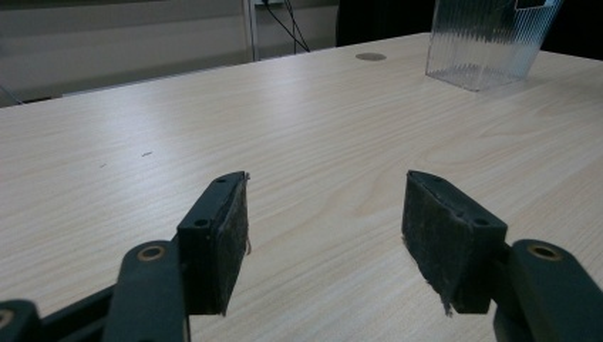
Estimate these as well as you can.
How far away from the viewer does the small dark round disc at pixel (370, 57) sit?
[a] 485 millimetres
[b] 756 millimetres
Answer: a
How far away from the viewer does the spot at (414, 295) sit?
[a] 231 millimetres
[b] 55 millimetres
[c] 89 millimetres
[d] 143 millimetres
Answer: d
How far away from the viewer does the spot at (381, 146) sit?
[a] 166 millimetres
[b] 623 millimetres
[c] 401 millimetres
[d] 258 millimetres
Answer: d
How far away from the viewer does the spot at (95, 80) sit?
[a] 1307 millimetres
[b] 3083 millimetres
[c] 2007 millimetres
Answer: a
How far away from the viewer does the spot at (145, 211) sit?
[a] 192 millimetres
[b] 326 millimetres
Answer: a
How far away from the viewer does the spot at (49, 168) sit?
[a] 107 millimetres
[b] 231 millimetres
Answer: b
